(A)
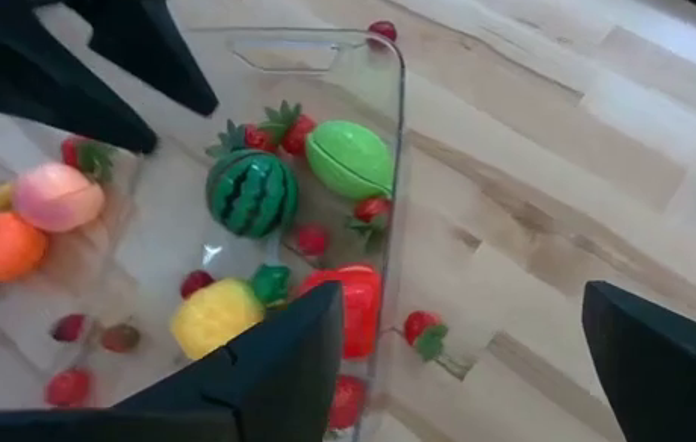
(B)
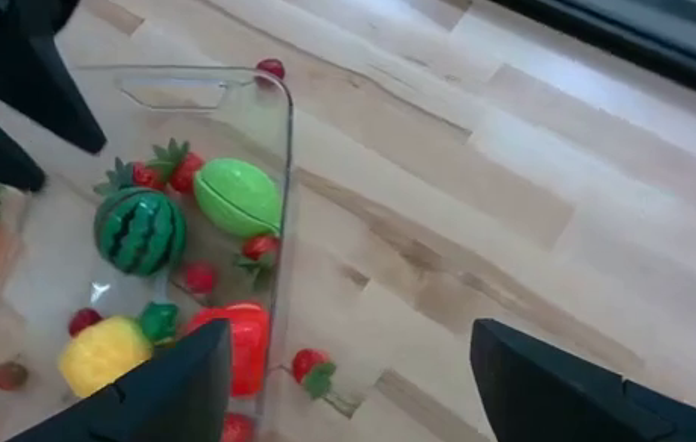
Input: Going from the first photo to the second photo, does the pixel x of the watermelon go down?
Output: yes
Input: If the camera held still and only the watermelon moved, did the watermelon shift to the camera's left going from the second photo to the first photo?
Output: no
